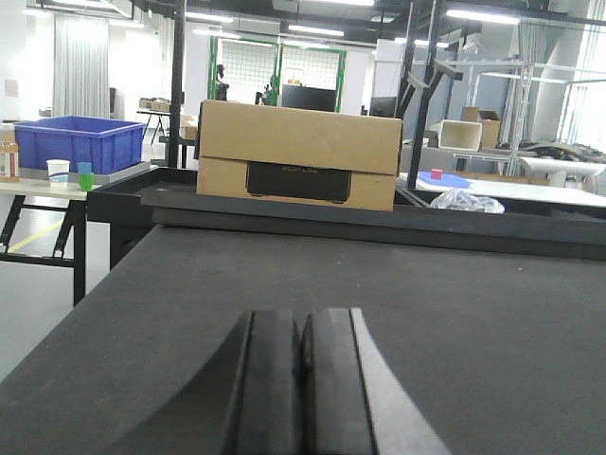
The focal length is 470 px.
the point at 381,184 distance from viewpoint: 1101 mm.
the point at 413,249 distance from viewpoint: 1071 mm.
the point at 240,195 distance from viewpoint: 1090 mm.
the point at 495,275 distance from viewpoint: 947 mm.
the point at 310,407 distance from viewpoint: 81 mm.
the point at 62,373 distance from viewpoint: 503 mm.
